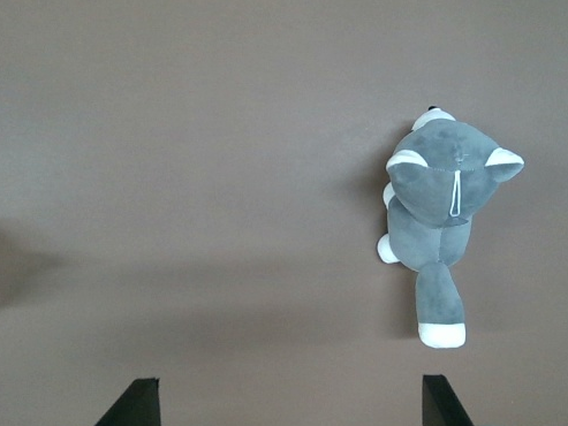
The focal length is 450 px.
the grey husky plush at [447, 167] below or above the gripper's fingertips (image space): above
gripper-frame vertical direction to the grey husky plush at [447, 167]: up
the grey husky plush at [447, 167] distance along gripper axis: 294 millimeters
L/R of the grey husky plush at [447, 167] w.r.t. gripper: right
